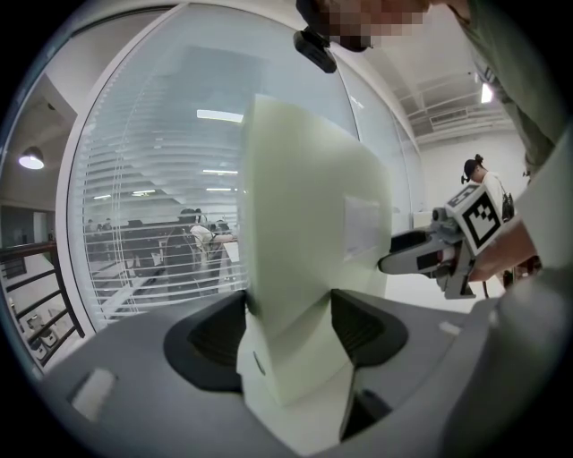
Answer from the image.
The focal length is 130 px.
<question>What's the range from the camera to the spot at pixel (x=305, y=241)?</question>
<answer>7.8 cm</answer>
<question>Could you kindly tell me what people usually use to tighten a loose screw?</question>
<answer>A screwdriver</answer>
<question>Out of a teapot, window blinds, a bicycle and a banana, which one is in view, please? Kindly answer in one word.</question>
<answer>Blinds</answer>
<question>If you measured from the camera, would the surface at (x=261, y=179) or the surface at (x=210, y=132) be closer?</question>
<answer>the surface at (x=261, y=179)</answer>
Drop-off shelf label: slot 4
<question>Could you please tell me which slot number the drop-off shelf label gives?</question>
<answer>The label gives slot 4.</answer>
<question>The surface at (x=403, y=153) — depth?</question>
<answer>103.7 cm</answer>
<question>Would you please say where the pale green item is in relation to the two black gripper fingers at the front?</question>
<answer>The pale green item is between the two black gripper fingers.</answer>
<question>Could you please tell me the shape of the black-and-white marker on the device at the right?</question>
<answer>Roughly square</answer>
